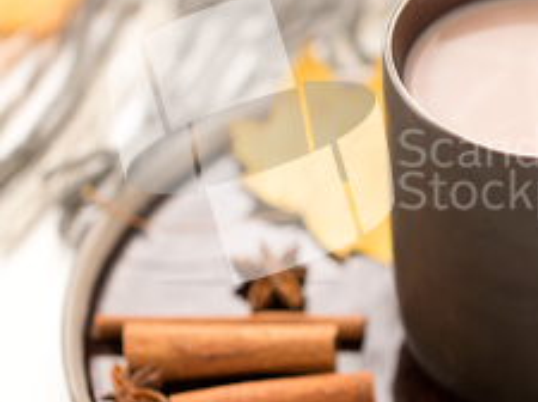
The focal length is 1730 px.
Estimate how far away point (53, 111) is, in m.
0.601
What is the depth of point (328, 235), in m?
0.521
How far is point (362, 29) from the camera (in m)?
0.649
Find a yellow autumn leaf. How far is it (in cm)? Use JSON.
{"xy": [319, 171], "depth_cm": 51.5}
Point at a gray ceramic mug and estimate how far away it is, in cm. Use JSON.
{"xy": [534, 257], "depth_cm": 44.5}
